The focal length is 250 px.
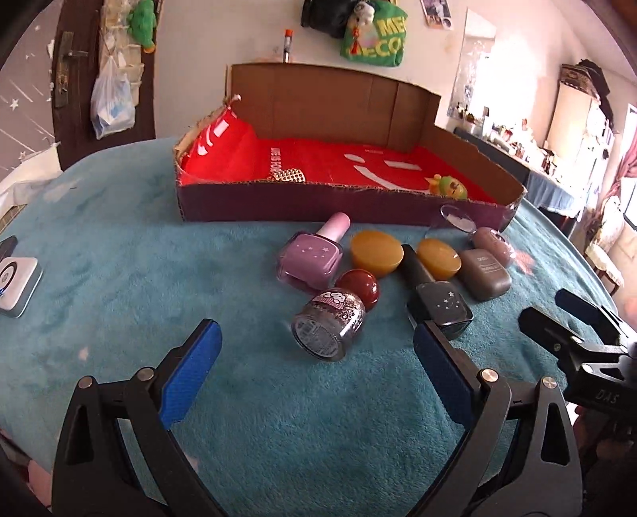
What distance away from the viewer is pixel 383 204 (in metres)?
0.190

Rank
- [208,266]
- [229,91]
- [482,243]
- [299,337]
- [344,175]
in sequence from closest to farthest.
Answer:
[299,337], [208,266], [482,243], [344,175], [229,91]

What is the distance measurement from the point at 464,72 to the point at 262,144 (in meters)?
1.583

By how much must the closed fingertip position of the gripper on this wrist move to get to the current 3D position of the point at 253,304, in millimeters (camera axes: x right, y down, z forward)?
(-35, -6, 3)

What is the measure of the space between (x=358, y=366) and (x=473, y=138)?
1582 millimetres

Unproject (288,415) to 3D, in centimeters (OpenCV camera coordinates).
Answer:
(-1.2, 7.0, 8.9)

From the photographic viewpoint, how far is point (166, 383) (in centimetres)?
6.0

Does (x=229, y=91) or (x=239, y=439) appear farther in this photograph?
(x=229, y=91)

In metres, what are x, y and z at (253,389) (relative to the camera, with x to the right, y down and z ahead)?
(-0.028, 0.061, 0.096)

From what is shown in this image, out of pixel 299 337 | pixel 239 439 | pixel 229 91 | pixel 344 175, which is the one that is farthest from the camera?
pixel 229 91

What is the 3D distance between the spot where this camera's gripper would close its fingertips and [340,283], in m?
0.023

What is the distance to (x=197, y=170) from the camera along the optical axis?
0.192 m

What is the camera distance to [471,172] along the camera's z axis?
28.7 cm

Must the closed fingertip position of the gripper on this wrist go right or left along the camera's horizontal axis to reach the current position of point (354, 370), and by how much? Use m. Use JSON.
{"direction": "right", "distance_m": 0.019}

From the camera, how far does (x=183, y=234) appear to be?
0.562ft

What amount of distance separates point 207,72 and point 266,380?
1368 mm

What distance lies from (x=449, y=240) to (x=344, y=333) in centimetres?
16.5

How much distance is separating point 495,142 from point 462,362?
5.817 feet

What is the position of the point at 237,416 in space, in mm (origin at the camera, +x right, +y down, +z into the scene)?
(-34, 70, 85)

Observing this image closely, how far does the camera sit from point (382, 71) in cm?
102.5

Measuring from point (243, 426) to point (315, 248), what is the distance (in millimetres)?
107

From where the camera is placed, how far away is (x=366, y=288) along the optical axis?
130 millimetres

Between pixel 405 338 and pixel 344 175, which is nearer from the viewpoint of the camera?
pixel 405 338

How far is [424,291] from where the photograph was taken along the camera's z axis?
13.2 centimetres

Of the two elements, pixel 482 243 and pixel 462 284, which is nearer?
pixel 462 284

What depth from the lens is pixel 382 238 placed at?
6.62 inches

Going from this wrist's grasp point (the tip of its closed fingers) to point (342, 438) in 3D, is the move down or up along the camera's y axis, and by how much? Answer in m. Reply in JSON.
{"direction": "down", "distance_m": 0.044}
